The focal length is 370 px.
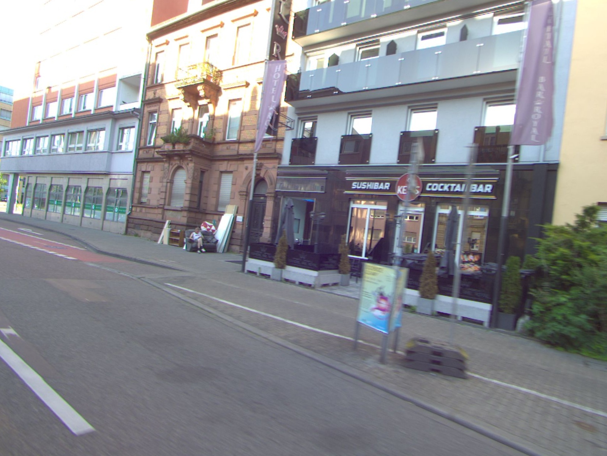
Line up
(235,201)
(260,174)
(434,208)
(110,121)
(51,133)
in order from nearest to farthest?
(434,208), (260,174), (235,201), (110,121), (51,133)

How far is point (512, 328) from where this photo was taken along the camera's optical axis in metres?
7.76

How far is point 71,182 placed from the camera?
31763 millimetres

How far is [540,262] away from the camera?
910 cm

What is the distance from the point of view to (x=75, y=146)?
102 ft

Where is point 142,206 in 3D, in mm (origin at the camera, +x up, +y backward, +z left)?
(1342, -24836, 10305)

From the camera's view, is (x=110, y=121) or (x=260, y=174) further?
(x=110, y=121)

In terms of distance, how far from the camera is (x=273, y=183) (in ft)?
58.8

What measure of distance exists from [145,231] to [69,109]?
16.8 metres

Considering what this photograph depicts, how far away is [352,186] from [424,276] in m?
7.00

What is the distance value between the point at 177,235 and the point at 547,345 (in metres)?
17.6

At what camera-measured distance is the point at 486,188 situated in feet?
39.0

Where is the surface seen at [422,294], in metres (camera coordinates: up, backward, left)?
(-1.54, -8.84, -2.88)

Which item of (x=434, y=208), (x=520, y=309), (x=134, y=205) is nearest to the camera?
(x=520, y=309)

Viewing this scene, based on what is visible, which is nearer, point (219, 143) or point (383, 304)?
point (383, 304)

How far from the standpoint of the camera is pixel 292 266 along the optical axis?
11488mm

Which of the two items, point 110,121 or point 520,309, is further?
point 110,121

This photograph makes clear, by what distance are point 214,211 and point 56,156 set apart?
2054 centimetres

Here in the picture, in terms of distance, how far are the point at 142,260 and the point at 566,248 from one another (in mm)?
12564

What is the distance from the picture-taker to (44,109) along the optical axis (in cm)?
3652

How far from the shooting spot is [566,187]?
1076cm

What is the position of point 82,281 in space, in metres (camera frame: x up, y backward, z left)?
(-1.11, -8.37, 4.75)

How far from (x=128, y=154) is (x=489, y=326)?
2528 cm
